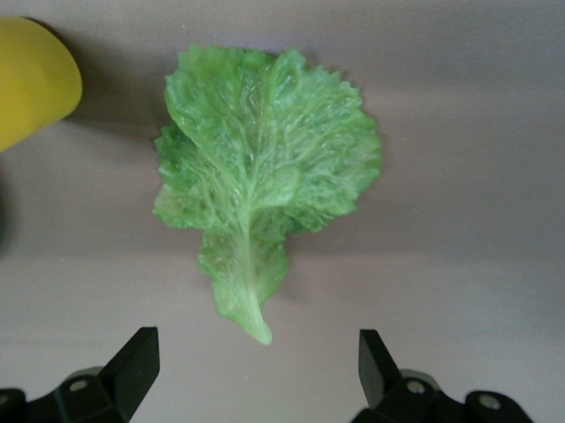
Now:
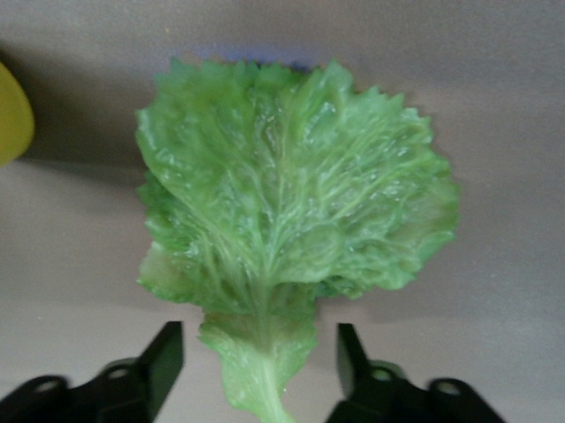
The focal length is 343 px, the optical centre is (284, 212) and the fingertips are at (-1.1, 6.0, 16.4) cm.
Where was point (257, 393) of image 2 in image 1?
[242, 303]
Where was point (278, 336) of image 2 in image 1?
[257, 258]
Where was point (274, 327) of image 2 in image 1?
[255, 250]
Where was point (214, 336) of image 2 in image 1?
[209, 258]
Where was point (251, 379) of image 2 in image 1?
[237, 291]
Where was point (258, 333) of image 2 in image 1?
[242, 252]
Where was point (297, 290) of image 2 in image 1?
[272, 222]
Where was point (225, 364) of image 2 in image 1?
[217, 283]
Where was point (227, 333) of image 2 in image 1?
[218, 254]
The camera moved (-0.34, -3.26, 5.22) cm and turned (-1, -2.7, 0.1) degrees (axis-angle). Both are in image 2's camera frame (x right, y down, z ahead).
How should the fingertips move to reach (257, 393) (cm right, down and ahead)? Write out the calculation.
In image 1: (242, 303)
Lens distortion: small
Without the rotation = (242, 303) rotated by (1, 2.7, -0.1) degrees = (259, 296)
Shift in y = 296 − 393 = -97 px
Pixels from centre = 296 − 212 = 84 px
Depth = (focal length × move down − pixels from centre × move ahead) ÷ shift = (343 × (-3.26) − 84 × 5.22) ÷ (-97) = (-1118.18 − 438.48) ÷ (-97) = -1556.66 ÷ (-97) = 16.0 cm
Right of the camera = (x − centre x) × depth ÷ focal length = (257 − 284) × 16.0 ÷ 343 = -1.3 cm
Down from the camera = (y − centre y) × depth ÷ focal length = (393 − 212) × 16.0 ÷ 343 = 8.4 cm
From the fingertips = (right, down, depth) − fingertips = (-1.3, 8.4, 16.0) − (-1.1, 6.0, 16.4) = (-0.2, 2.4, -0.4) cm
Between the fingers? no
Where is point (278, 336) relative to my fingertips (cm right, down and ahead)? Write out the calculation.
In image 1: (257, 258)
Lens distortion: small
Without the rotation = (257, 258) rotated by (1, 2.7, -0.1) degrees = (273, 252)
Shift in y = 252 − 336 = -84 px
Pixels from centre = 252 − 212 = 40 px
Depth = (focal length × move down − pixels from centre × move ahead) ÷ shift = (343 × (-3.26) − 40 × 5.22) ÷ (-84) = (-1118.18 − 208.8) ÷ (-84) = -1326.98 ÷ (-84) = 15.8 cm
Right of the camera = (x − centre x) × depth ÷ focal length = (278 − 284) × 15.8 ÷ 343 = -0.3 cm
Down from the camera = (y − centre y) × depth ÷ focal length = (336 − 212) × 15.8 ÷ 343 = 5.7 cm
From the fingertips = (right, down, depth) − fingertips = (-0.3, 5.7, 15.8) − (-1.1, 6.0, 16.4) = (0.8, -0.3, -0.6) cm
Between the fingers? yes
